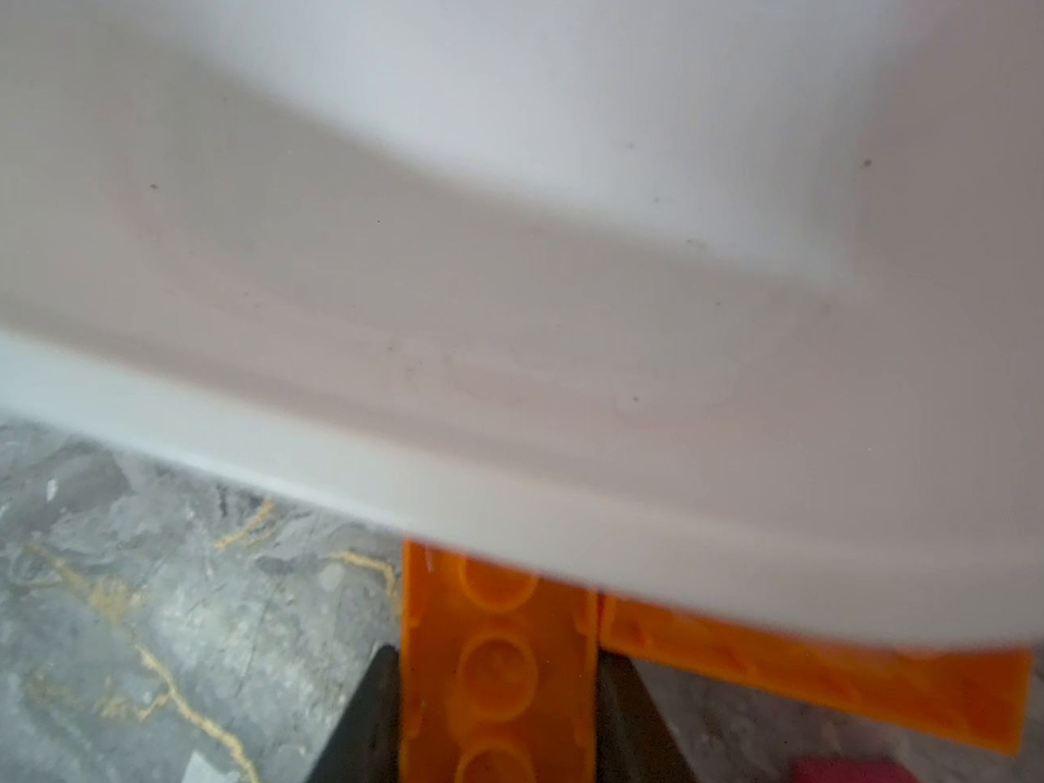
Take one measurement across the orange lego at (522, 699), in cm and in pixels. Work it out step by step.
Real span ≈ 2.9 cm
Opposite edges: (401, 698), (594, 701)
Apparent span = √((594 − 401)² + (701 − 698)²) = 193 px
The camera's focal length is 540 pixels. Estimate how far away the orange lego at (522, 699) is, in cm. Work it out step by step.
Depth = focal length × real span ÷ apparent span = 540 × 2.9 ÷ 193 = 8.1 cm
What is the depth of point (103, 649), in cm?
10.4
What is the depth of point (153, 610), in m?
0.104
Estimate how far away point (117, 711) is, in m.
0.103
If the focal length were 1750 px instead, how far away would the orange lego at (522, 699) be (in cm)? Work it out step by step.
Depth = focal length × real span ÷ apparent span = 1750 × 2.9 ÷ 193 = 26.3 cm
